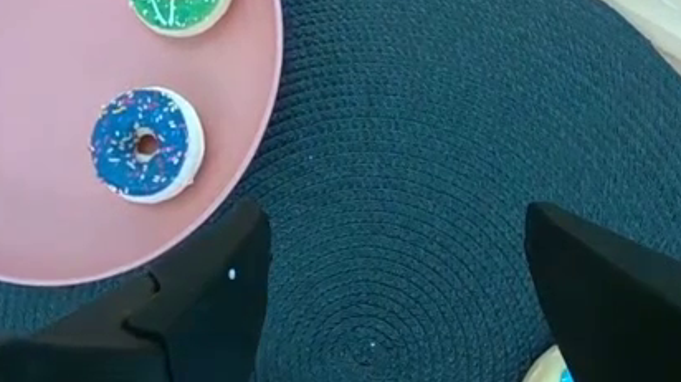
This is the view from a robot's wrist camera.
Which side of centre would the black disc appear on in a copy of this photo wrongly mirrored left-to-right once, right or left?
Left
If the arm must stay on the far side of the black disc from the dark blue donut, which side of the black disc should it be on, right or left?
Right
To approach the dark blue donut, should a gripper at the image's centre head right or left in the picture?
Left
